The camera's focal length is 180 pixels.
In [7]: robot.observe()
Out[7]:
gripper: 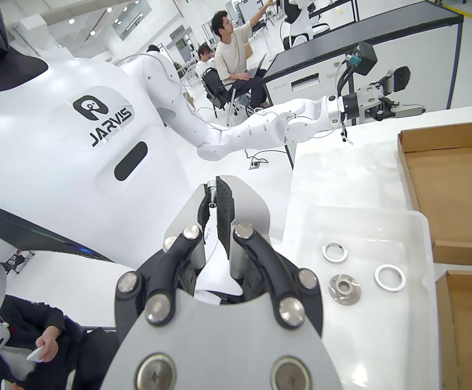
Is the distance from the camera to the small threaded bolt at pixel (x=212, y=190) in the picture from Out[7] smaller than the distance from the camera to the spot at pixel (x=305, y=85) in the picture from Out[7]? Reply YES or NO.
YES.
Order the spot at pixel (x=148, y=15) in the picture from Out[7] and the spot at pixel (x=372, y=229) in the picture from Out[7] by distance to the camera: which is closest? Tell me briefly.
That would be the spot at pixel (x=372, y=229) in the picture from Out[7].
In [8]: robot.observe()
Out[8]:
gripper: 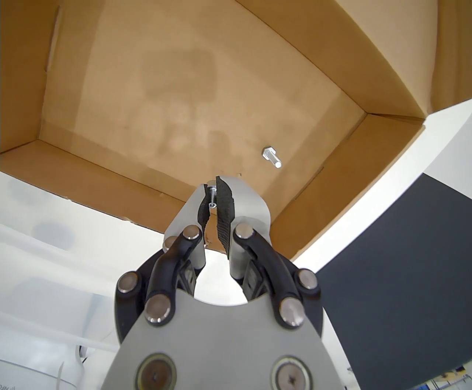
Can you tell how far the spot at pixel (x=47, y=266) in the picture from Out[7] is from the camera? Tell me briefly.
Somewhere near 98.3 inches.
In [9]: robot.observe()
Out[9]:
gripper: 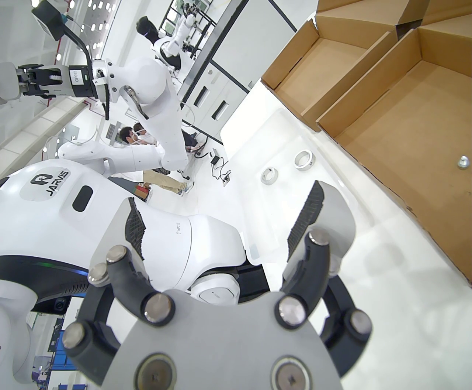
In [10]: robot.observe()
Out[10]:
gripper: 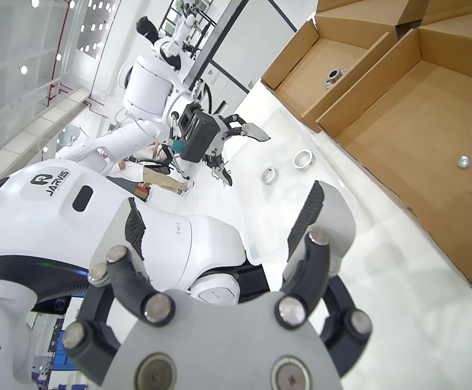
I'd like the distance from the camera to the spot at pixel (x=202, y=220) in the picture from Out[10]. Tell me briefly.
Roughly 21.1 inches.
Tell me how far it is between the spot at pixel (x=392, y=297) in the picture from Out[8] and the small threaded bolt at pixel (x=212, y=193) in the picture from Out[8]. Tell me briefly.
Estimated: 34.8 inches.
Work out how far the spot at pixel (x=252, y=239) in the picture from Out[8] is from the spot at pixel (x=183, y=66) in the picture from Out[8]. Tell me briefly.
I get 6.5 inches.
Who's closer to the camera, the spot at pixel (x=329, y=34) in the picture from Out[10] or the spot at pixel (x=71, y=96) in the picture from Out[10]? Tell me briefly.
The spot at pixel (x=329, y=34) in the picture from Out[10], I think.
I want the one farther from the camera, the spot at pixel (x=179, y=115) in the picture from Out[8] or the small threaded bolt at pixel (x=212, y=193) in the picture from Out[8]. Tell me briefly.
That would be the spot at pixel (x=179, y=115) in the picture from Out[8].
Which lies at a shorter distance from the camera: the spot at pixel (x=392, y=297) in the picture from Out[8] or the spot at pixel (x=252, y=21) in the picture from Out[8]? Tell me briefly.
The spot at pixel (x=252, y=21) in the picture from Out[8] is nearer the lens.
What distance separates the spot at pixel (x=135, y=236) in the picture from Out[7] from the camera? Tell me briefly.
The depth is 10.9 inches.
